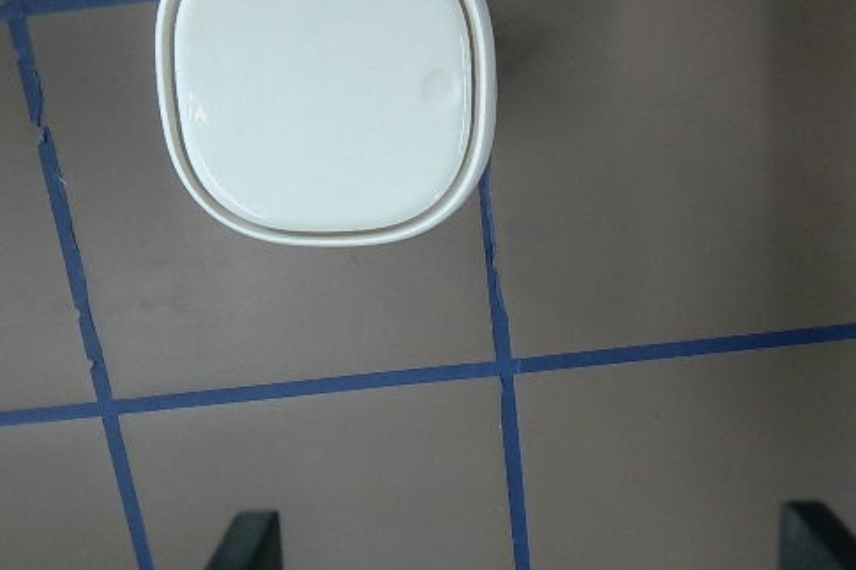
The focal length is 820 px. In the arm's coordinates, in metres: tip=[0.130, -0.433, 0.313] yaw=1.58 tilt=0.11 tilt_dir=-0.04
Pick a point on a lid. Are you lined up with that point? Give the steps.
Lid: at (325, 32)
Going straight down, the gripper lands at: (489, 217)
Error right in the picture: about -0.064 m
Error up in the picture: about 0.101 m
Picture right, in the arm's axes = (cos(yaw), sin(yaw)) = (cos(1.58), sin(1.58)) = (-0.009, 1.000)
Picture up, in the arm's axes = (-sin(yaw), cos(yaw)) = (-1.000, -0.009)
Move = error right * picture right + error up * picture up = -0.064 * (-0.009, 1.000) + 0.101 * (-1.000, -0.009) = (-0.100, -0.065) m
Target = tip + move = (0.130, -0.433) + (-0.100, -0.065) = (0.030, -0.498) m
Distance to move = sqrt((-0.100)^2 + (-0.065)^2) = 0.119 m
Lined up (within 0.02 m)? 0.119 >= 0.02, so no
